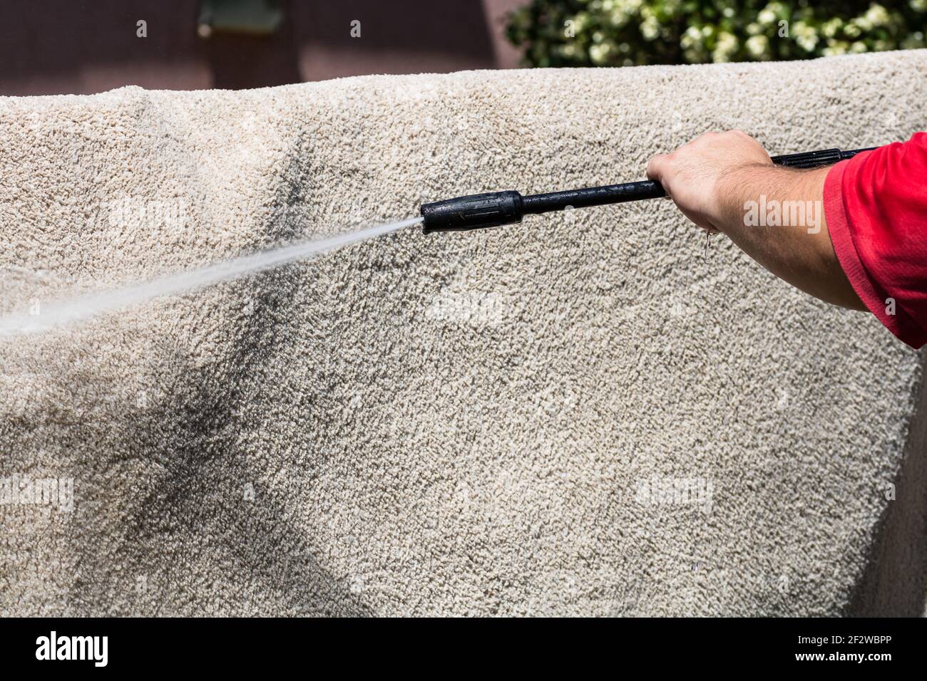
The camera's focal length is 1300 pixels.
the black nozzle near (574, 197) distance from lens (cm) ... 129
